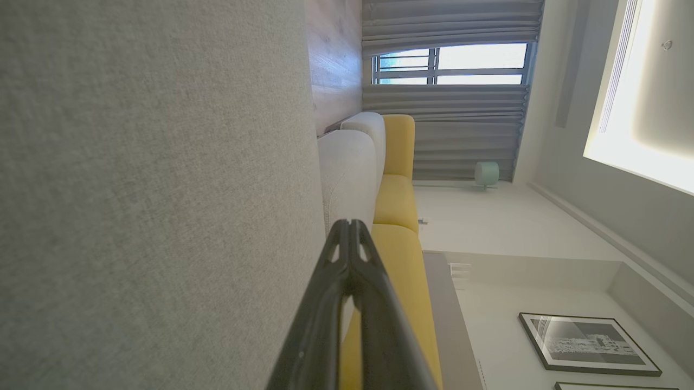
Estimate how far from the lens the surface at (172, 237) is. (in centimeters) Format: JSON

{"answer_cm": 12.6}

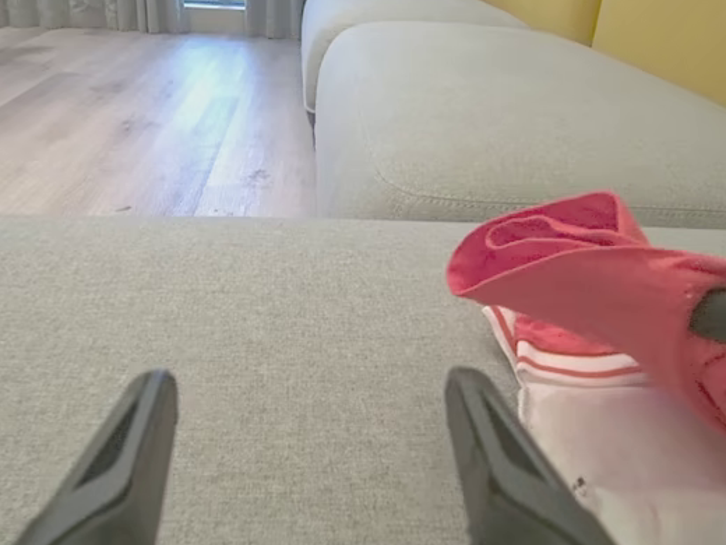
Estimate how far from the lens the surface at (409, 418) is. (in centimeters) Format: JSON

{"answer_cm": 25.5}

